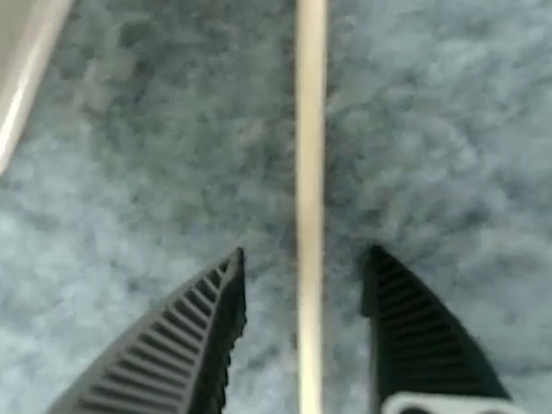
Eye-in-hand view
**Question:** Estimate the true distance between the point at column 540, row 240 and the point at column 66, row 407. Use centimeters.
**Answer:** approx. 10.3 centimeters

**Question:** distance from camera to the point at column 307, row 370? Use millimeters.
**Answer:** approx. 128 millimeters

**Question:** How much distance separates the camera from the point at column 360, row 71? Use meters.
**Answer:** approx. 0.098 meters

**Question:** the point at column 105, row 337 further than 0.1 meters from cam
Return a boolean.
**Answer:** true

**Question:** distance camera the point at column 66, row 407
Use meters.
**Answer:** approx. 0.083 meters

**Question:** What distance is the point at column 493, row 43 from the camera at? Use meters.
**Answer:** approx. 0.093 meters

